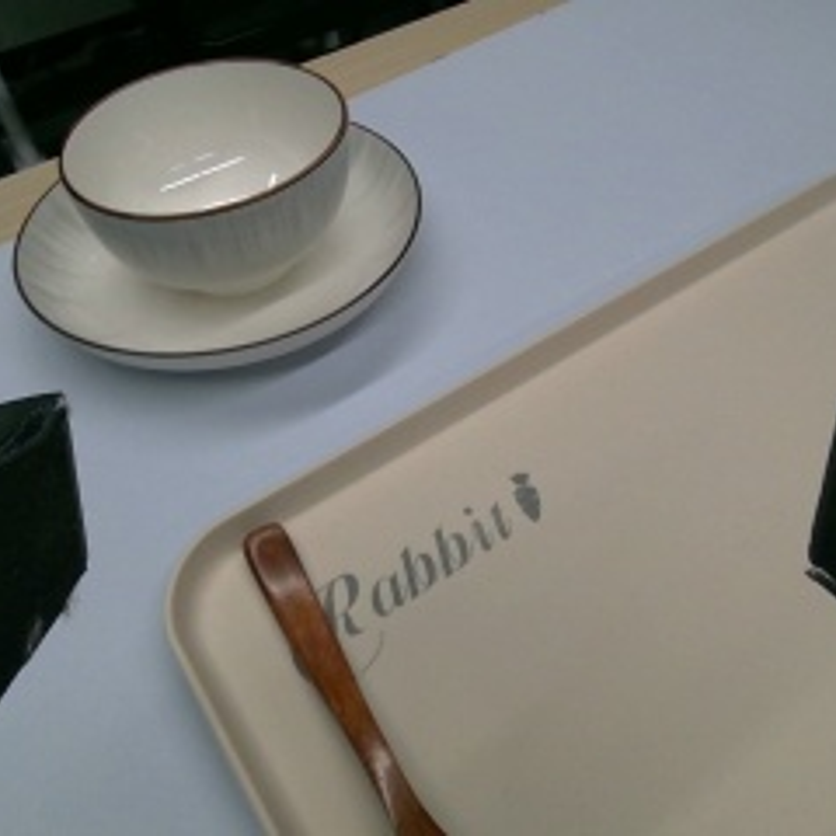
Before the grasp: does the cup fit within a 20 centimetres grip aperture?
Yes
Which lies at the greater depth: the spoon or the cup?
cup
